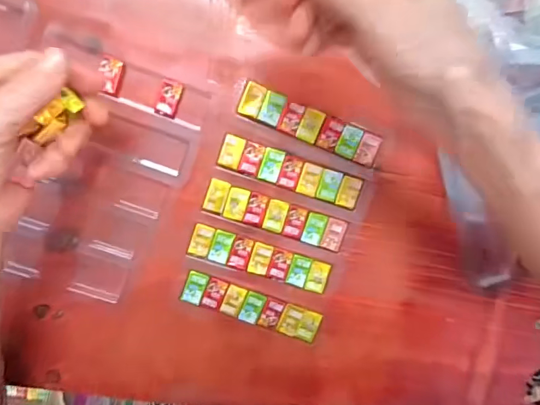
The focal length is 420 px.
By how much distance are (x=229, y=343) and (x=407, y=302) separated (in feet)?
0.532

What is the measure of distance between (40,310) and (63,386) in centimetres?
7.1

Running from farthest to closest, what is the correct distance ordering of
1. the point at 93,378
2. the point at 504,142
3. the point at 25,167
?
1. the point at 93,378
2. the point at 25,167
3. the point at 504,142

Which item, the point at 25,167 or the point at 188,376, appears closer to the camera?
the point at 25,167

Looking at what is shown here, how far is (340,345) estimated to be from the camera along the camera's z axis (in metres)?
0.375

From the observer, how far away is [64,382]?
1.154 feet

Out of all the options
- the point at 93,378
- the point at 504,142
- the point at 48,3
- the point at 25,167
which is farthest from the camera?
the point at 93,378

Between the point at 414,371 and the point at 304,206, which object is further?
the point at 414,371

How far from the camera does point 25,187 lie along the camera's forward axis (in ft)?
0.785

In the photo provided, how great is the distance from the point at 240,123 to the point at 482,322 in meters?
0.282

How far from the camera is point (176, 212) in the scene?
33.4 centimetres

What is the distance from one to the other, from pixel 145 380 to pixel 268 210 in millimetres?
182

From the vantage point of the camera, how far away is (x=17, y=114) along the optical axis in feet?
0.702

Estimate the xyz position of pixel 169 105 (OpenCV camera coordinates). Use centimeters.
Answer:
(-7.8, -7.5, 32.5)

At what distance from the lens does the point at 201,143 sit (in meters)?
0.331

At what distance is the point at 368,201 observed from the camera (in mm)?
347

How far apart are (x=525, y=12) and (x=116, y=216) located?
1.086 ft

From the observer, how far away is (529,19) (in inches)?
11.24

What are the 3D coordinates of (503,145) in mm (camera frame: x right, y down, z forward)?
(109, -27, 195)

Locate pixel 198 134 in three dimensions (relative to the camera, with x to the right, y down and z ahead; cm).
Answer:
(-5.7, -5.4, 33.1)

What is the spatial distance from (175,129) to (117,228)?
0.091 metres

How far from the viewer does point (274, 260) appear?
34.7 cm

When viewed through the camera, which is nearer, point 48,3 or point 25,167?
point 25,167
